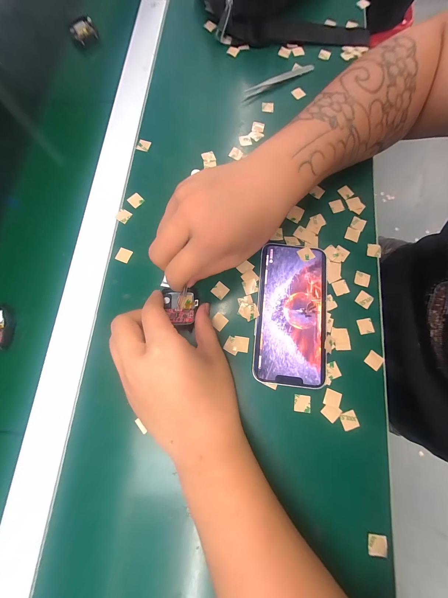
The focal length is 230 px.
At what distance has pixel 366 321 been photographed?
0.24 m

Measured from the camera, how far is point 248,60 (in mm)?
346

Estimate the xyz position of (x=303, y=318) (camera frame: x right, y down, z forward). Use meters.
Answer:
(0.081, 0.020, 0.235)

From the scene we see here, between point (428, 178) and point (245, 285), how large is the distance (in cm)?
134.0

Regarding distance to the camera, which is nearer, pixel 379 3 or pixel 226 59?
pixel 226 59

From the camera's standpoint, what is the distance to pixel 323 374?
0.22 metres

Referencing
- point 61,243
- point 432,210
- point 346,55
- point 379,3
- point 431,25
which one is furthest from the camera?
point 432,210

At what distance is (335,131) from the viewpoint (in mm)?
201

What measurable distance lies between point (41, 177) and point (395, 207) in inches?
60.78

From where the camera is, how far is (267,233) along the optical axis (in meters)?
0.20

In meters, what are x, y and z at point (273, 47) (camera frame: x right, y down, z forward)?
(0.072, -0.367, 0.339)

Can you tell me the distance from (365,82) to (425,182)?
4.062 feet

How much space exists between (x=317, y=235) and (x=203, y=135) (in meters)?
0.32

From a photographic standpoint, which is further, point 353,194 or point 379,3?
point 379,3

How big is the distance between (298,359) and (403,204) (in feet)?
4.31

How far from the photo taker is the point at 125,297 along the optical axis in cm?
25.0

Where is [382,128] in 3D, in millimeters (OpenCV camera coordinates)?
(154, -165, 225)

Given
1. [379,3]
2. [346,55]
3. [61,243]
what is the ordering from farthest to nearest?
[61,243], [379,3], [346,55]

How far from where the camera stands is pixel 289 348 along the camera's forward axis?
0.747 ft

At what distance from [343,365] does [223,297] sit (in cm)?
13.9

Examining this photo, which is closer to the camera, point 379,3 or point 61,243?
point 379,3

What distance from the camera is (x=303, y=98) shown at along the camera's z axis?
1.035 feet

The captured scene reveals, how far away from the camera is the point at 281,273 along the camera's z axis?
0.810 feet
